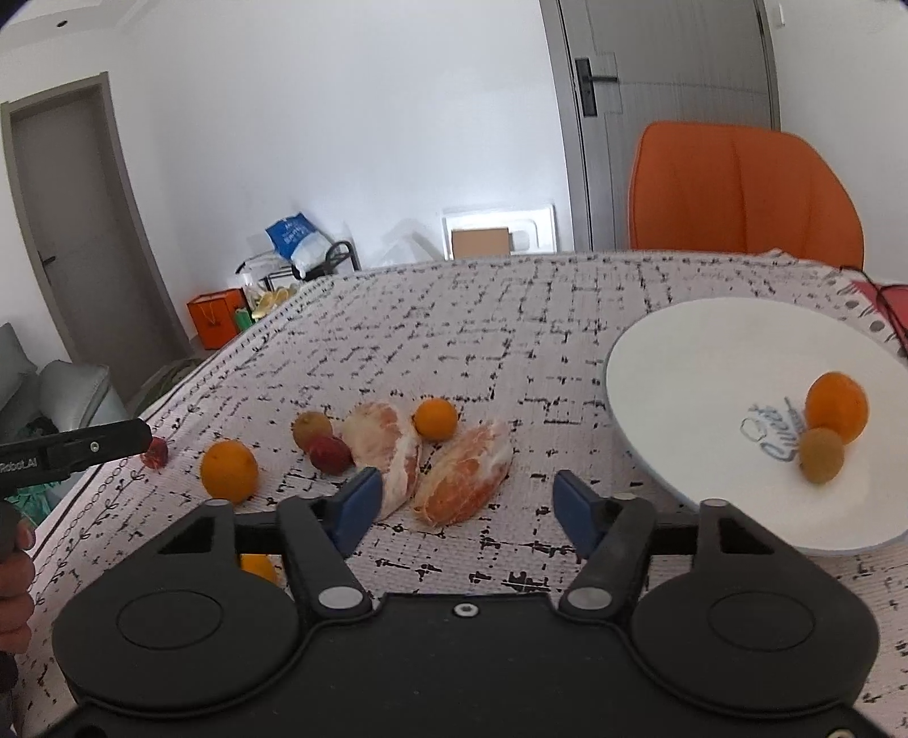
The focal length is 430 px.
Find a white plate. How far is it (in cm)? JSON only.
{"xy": [707, 382], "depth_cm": 22.9}
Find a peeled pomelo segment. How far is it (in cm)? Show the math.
Pixel: (379, 434)
Opposite edges: (358, 467), (420, 439)
Size in the image = sqrt((420 - 358)^2 + (467 - 439)^2) = 68 px
True size ≈ 3.8 cm
Depth = focal length * true size / size in the image = 430 * 3.8 / 68 = 24.0 cm
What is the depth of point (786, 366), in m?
0.220
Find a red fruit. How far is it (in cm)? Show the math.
Pixel: (329, 455)
Opposite edges: (314, 439), (345, 470)
Size in the image = sqrt((345 - 314)^2 + (470 - 439)^2) = 44 px
True size ≈ 2.5 cm
Depth = focal length * true size / size in the image = 430 * 2.5 / 44 = 24.4 cm
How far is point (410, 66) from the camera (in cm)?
138.2
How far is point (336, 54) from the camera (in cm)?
139.4
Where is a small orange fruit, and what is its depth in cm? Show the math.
Pixel: (436, 416)
Opposite edges: (412, 420), (457, 420)
Size in the image = 457 - 412 = 45 px
True size ≈ 2.6 cm
Depth = focal length * true size / size in the image = 430 * 2.6 / 45 = 24.8 cm
